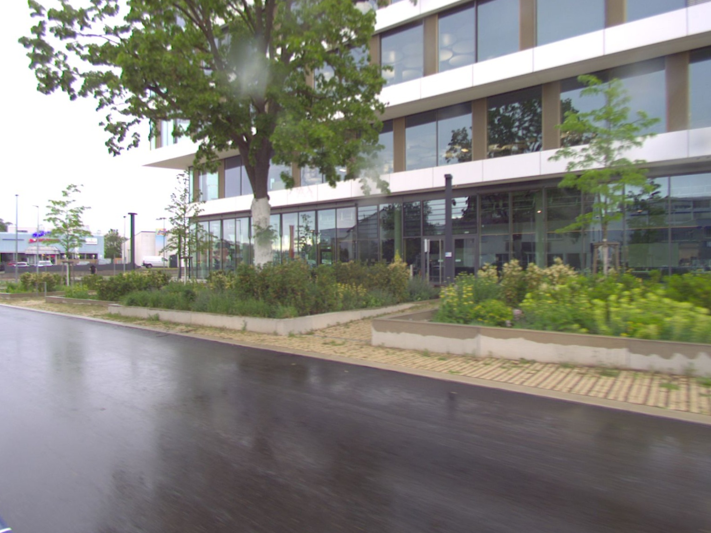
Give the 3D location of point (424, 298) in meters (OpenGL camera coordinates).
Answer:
(2.39, -1.09, -16.31)

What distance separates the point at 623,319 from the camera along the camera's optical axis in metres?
6.89

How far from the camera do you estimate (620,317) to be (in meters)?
6.96

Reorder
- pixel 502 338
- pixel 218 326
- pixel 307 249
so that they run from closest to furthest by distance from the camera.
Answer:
pixel 502 338 < pixel 218 326 < pixel 307 249

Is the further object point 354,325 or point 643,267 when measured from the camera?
point 643,267

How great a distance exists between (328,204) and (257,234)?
16.5 m

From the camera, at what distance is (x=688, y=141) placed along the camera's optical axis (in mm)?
18571

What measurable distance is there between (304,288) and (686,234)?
676 inches

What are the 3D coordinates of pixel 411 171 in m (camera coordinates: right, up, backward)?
(3.05, 5.02, -25.50)

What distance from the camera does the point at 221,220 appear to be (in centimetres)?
3582

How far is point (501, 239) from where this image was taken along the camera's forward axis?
58332 millimetres

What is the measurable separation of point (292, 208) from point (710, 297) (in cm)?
2617

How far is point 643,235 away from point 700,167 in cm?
319

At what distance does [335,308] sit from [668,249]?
1599cm

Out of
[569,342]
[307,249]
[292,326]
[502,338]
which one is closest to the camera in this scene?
[569,342]

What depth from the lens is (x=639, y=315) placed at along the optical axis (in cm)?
727

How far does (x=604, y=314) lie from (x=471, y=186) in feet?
59.7

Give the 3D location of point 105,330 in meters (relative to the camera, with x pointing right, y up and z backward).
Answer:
(-6.32, -1.57, -11.45)

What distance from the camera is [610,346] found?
21.1 feet

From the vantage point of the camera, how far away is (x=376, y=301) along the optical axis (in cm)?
1361

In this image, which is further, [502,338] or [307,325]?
[307,325]

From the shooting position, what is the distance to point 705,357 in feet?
19.4

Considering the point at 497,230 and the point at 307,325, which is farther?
the point at 497,230
